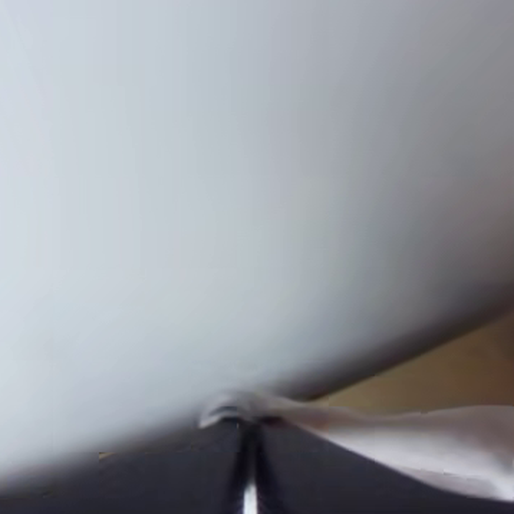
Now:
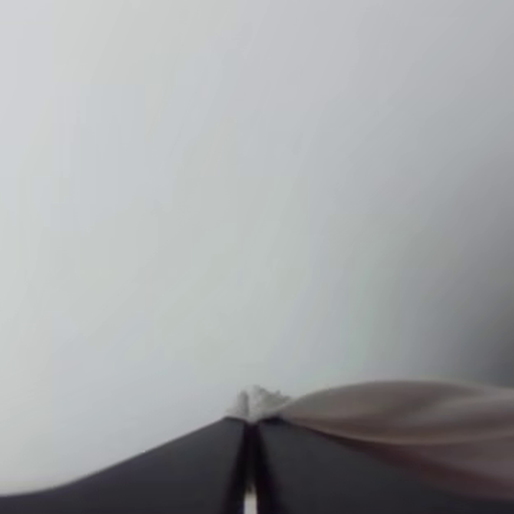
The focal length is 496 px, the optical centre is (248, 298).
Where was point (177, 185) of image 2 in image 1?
[13, 293]
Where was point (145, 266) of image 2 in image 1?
[2, 338]
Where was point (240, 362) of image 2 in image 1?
[67, 382]
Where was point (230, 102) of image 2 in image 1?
[38, 245]
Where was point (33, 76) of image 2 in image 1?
out of view
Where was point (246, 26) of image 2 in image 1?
[41, 199]
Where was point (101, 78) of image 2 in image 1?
out of view
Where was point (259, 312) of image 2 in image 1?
[73, 353]
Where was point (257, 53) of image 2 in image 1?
[50, 214]
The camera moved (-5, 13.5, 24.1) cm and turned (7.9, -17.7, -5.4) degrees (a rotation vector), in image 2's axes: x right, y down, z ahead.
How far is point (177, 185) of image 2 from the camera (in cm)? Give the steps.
In image 1: (13, 293)
Lens distortion: too large to triangulate
Depth ≈ 34.4 cm
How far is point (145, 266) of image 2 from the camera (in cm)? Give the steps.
In image 1: (2, 338)
Lens distortion: too large to triangulate
Depth ≈ 37.1 cm
